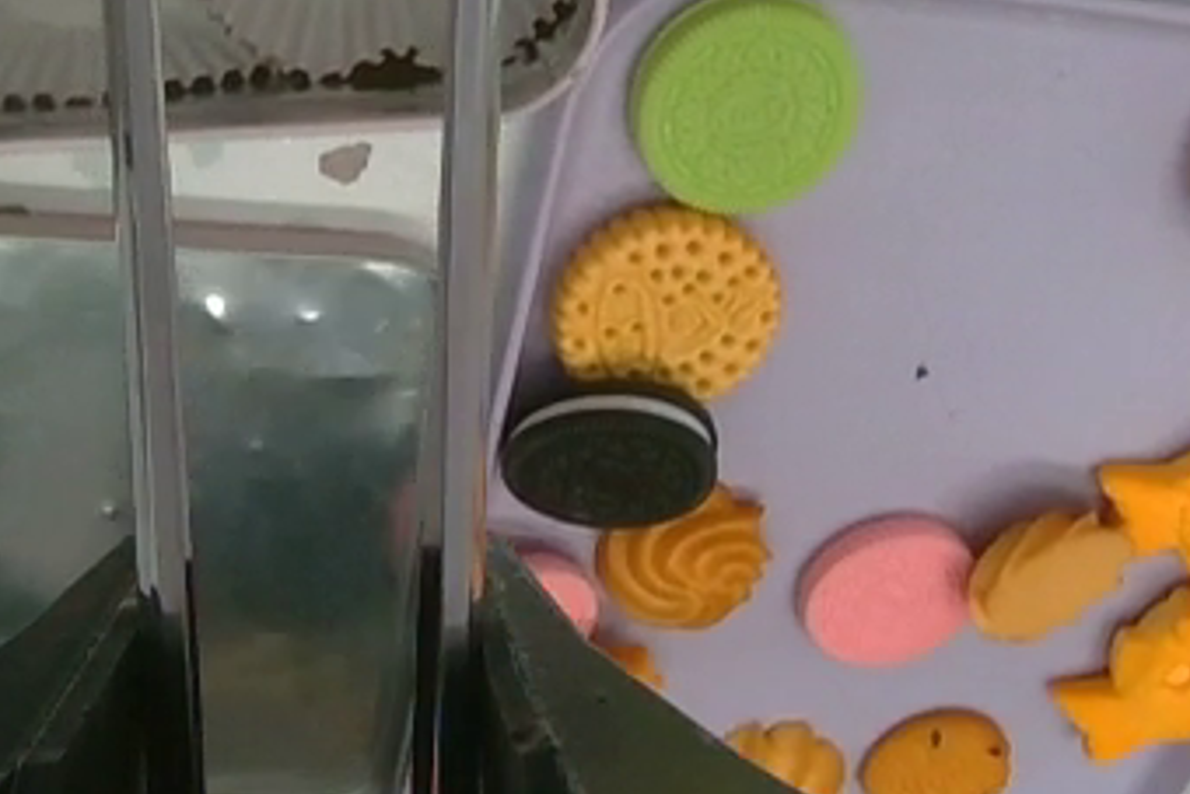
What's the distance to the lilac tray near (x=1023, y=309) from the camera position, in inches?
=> That's 11.8 inches.
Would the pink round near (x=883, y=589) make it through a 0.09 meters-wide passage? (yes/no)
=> Yes.
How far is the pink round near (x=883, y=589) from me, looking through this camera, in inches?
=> Depth: 13.1 inches.
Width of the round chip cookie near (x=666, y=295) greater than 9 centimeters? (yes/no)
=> No.
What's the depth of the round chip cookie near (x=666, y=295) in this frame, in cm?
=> Roughly 28.0 centimeters.
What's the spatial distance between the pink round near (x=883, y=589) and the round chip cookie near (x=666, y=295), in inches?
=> I'd say 4.3 inches.
